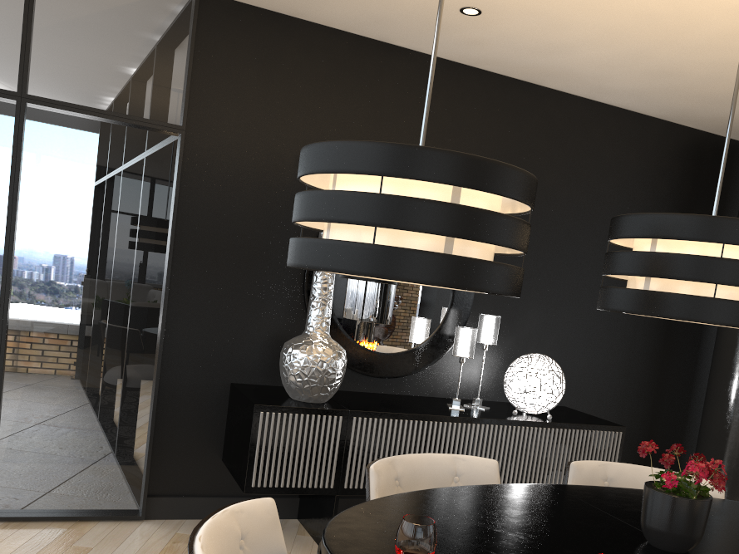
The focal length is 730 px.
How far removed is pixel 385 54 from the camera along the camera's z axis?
4.23 meters

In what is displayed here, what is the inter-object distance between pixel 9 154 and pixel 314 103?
153 centimetres

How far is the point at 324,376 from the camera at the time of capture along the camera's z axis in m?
3.62

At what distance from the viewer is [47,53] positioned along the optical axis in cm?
361

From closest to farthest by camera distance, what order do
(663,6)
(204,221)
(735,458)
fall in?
(663,6) → (204,221) → (735,458)

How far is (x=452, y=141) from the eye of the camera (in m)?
4.41

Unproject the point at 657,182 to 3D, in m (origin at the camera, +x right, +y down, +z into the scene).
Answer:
(1.93, -0.63, 4.98)

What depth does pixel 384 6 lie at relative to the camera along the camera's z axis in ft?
12.2

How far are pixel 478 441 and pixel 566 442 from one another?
0.58 m

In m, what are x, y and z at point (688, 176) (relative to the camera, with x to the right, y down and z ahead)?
(2.18, -0.68, 5.08)

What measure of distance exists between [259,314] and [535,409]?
1640 mm

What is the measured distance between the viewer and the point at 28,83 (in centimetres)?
358

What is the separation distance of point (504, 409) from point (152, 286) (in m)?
2.10

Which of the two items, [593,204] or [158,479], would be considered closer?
[158,479]

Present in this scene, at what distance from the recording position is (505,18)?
3645mm

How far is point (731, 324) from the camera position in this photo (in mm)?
1758

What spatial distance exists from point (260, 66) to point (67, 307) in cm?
158

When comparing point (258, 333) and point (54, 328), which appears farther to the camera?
point (258, 333)

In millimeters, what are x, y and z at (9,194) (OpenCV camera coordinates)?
(-1673, -377, 3509)

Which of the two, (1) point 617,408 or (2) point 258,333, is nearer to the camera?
(2) point 258,333

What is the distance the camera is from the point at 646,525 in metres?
2.01

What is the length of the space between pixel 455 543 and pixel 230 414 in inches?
89.9

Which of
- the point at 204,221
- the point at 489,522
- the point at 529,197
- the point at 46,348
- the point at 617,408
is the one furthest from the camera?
the point at 617,408
